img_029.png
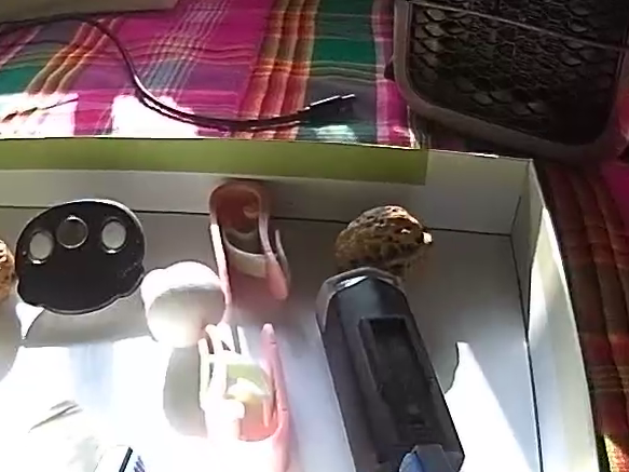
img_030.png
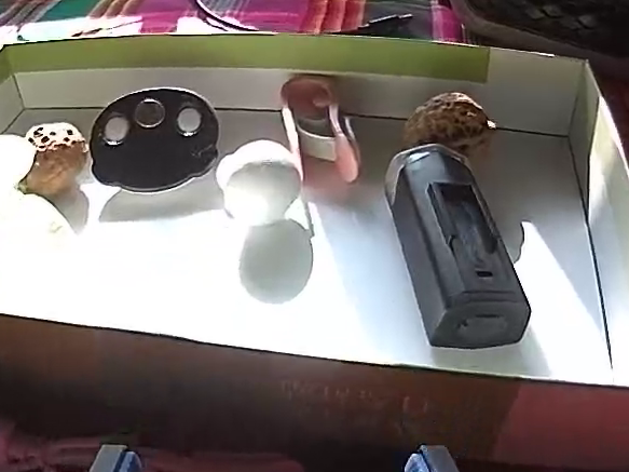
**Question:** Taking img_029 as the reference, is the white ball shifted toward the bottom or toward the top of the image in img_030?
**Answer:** toward the top

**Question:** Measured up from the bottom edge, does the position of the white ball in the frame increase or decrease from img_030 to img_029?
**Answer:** decrease

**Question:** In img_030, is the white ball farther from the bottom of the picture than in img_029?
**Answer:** yes

